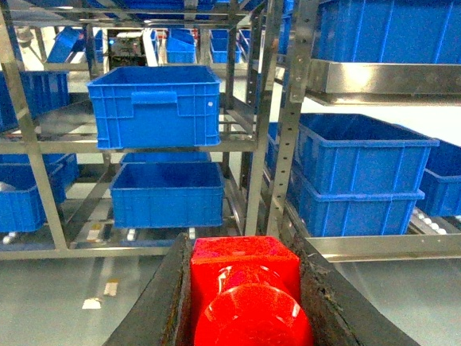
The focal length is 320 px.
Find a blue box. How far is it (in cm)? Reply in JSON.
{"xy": [154, 195], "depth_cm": 116.4}
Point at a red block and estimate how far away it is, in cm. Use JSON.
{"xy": [248, 312], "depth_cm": 6.8}
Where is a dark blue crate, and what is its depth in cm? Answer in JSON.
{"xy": [346, 153], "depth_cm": 92.3}
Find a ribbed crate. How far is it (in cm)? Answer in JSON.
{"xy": [5, 211], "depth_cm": 115.2}
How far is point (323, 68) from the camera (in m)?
0.791
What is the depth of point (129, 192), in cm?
115.4
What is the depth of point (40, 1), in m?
0.904
